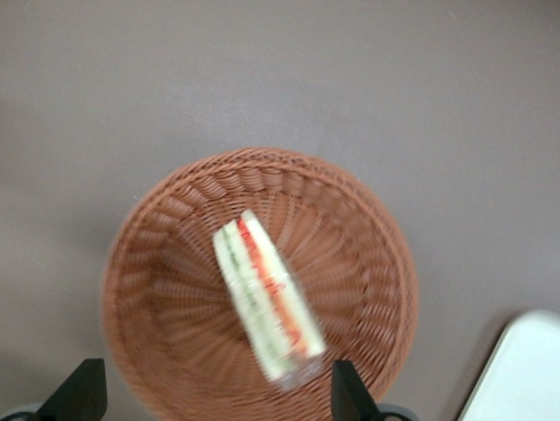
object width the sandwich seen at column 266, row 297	5.1 cm
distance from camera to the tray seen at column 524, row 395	42.3 cm
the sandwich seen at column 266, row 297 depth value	30.8 cm
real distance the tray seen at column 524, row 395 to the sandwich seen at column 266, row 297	33.7 cm
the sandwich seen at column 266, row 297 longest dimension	15.5 cm
